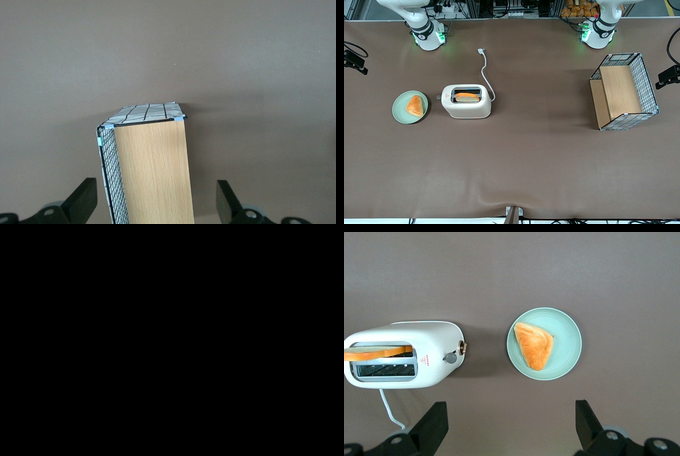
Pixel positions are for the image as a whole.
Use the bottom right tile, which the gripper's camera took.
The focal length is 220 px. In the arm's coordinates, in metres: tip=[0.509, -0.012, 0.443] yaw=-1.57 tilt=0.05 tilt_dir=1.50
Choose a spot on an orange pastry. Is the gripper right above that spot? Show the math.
Orange pastry: at (534, 345)
Spot straight below the gripper: (533, 324)
Error right in the image ≈ 0.005 m
Error up in the image ≈ -0.049 m
Image right, in the arm's axes = (cos(yaw), sin(yaw)) = (cos(-1.57), sin(-1.57)) = (0.001, -1.000)
Image up, in the arm's axes = (-sin(yaw), cos(yaw)) = (1.000, 0.001)
Move = error right · image right + error up · image up = 0.005 · (0.001, -1.000) + (-0.049) · (1.000, 0.001) = (-0.049, -0.005) m
Target = tip + move = (0.509, -0.012) + (-0.049, -0.005) = (0.460, -0.017) m
Length of the move = √((-0.049)² + (-0.005)²) = 0.049 m
Lined up (within 0.02 m)? 0.049 ≥ 0.02, so no
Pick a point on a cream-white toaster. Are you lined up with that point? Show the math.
Cream-white toaster: at (401, 354)
Spot straight below the gripper: (533, 324)
Error right in the image ≈ -0.284 m
Error up in the image ≈ -0.047 m
Image right, in the arm's axes = (cos(yaw), sin(yaw)) = (cos(-1.57), sin(-1.57)) = (0.001, -1.000)
Image up, in the arm's axes = (-sin(yaw), cos(yaw)) = (1.000, 0.001)
Move = error right · image right + error up · image up = -0.284 · (0.001, -1.000) + (-0.047) · (1.000, 0.001) = (-0.047, 0.284) m
Target = tip + move = (0.509, -0.012) + (-0.047, 0.284) = (0.462, 0.272) m
Length of the move = √((-0.047)² + 0.284²) = 0.288 m
Lined up (within 0.02 m)? 0.288 ≥ 0.02, so no
